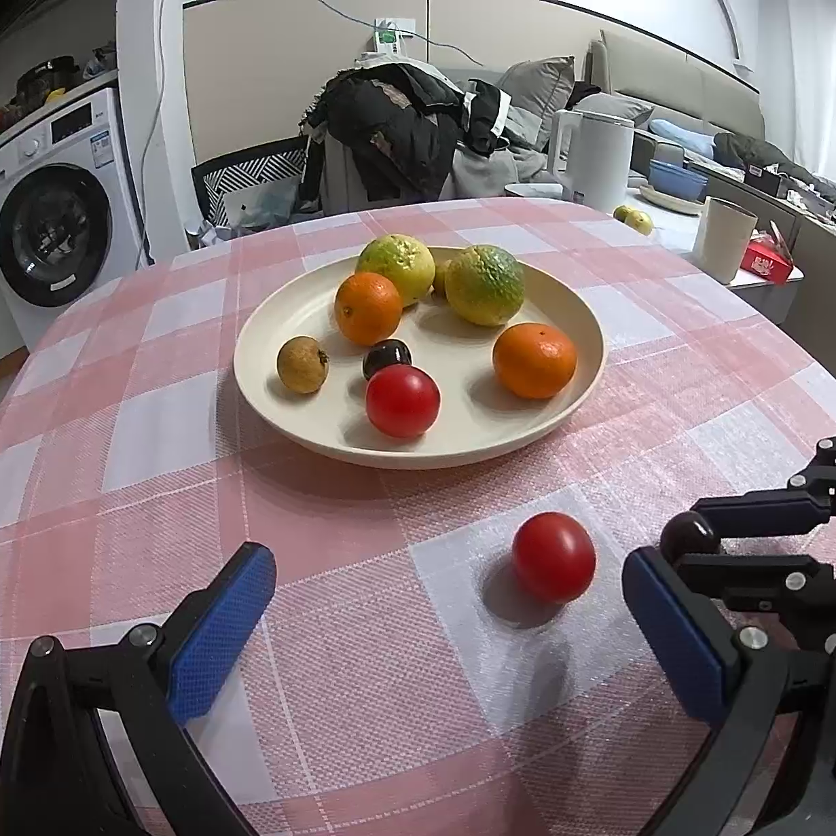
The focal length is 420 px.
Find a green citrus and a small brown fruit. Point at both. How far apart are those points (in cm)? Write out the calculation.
Green citrus: pixel (484, 286), depth ~ 22.2 cm
Small brown fruit: pixel (303, 362), depth ~ 19.0 cm
Gap in the image plane ~ 10.1 cm
Depth gap = 22.2 - 19.0 = 3.2 cm
Distance = sqrt(gap in the image plane**2 + depth gap**2) = sqrt(10.1**2 + 3.2**2) = 10.6 cm
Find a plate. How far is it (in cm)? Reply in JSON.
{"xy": [484, 421], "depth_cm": 19.4}
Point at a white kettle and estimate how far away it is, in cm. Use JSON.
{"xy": [593, 179], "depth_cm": 73.2}
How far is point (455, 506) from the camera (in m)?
0.166
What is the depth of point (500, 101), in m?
1.060
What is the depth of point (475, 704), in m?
0.111
